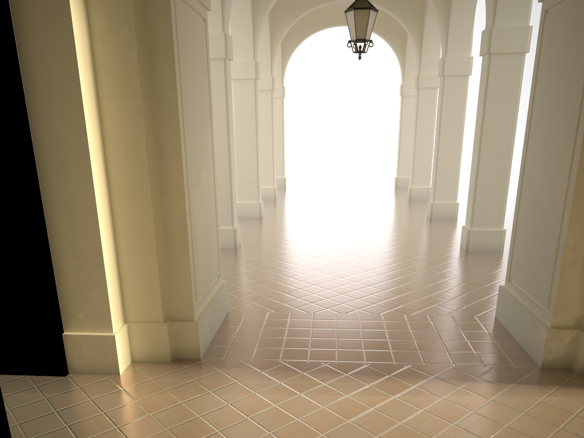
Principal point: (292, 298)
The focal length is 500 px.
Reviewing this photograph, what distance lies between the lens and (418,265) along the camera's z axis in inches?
351

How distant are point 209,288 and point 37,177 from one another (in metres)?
2.20

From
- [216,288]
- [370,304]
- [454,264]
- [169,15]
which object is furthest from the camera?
[454,264]

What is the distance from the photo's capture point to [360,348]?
556 centimetres

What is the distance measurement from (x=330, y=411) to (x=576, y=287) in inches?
106

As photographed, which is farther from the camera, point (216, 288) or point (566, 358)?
point (216, 288)

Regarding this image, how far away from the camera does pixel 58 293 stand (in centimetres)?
481

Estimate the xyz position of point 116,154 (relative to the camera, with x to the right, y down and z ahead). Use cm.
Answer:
(-163, -134, 464)

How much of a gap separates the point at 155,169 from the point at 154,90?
696 millimetres

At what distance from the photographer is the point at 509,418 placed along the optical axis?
418 cm

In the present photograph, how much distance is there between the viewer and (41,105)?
426 cm

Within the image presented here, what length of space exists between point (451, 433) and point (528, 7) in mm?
8082

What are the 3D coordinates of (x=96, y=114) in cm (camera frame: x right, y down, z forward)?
(-175, -164, 447)

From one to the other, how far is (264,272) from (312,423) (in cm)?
468

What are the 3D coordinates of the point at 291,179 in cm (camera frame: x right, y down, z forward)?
(-1, -583, 2452)

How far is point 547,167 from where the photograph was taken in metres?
5.10

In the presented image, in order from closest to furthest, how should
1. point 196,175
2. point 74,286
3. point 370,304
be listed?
point 74,286 → point 196,175 → point 370,304

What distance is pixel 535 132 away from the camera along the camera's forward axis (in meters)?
5.41

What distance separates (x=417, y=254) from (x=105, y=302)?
6558 mm

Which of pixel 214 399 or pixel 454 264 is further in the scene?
pixel 454 264

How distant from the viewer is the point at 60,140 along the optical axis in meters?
4.34

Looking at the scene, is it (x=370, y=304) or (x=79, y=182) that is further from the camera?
(x=370, y=304)

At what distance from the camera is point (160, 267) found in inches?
198
